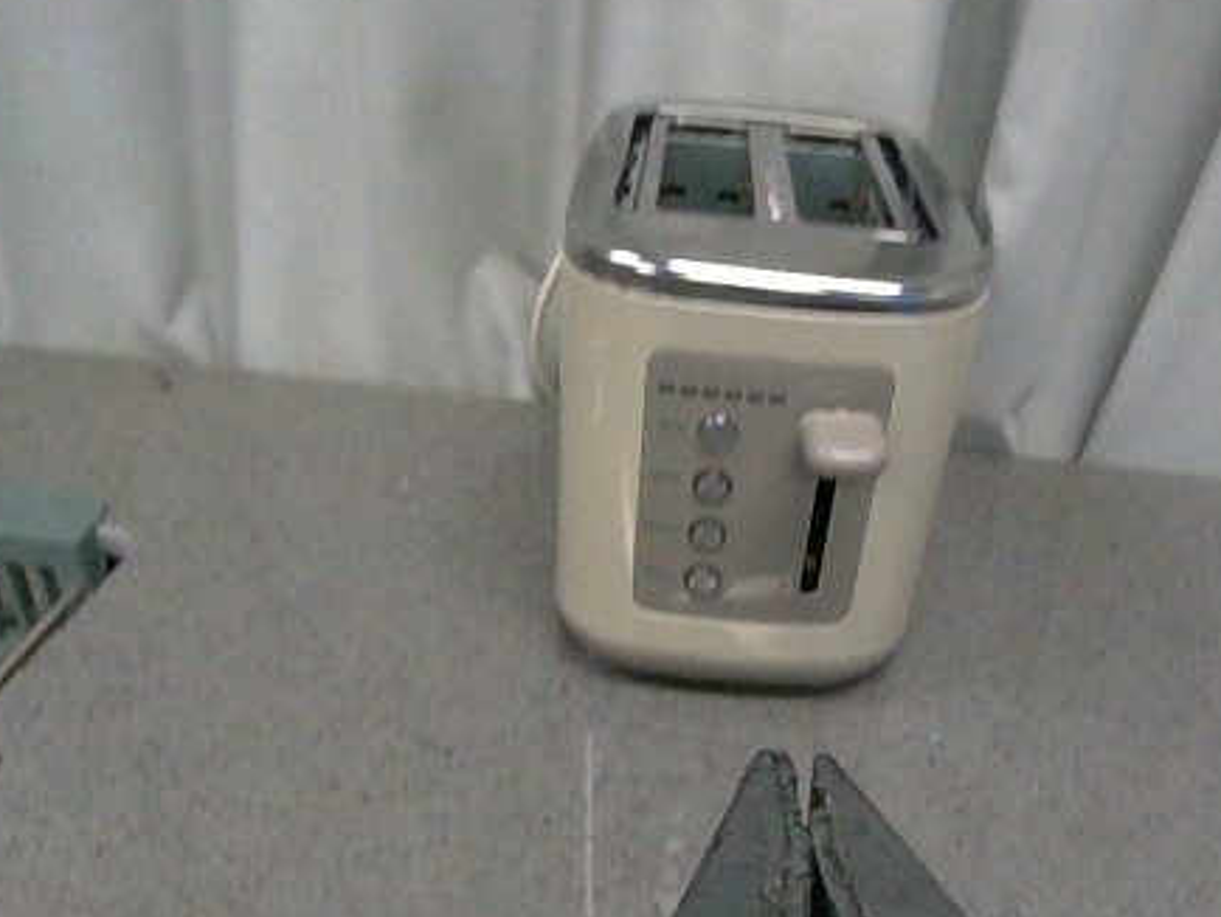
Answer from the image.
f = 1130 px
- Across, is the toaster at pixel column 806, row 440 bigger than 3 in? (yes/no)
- yes
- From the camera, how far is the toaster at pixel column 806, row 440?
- approximately 38.1 cm
